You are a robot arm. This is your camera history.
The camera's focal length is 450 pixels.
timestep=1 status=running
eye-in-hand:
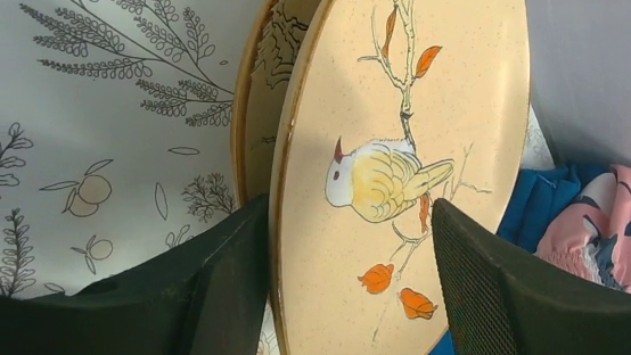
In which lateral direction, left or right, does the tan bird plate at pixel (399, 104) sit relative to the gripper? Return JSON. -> {"estimate": "right"}
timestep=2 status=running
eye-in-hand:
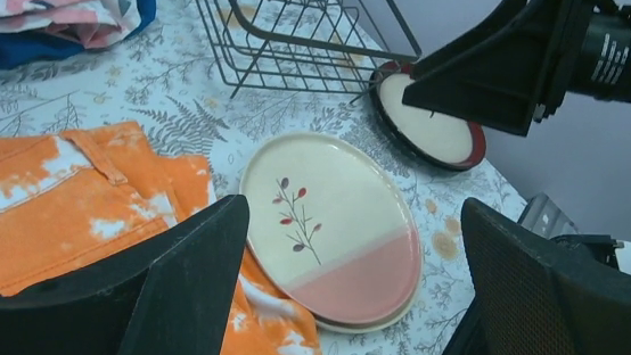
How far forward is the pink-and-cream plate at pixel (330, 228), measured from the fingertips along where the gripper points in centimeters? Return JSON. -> {"estimate_cm": 14.4}
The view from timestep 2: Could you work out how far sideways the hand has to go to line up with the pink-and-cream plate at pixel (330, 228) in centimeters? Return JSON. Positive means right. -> {"right_cm": -2.4}
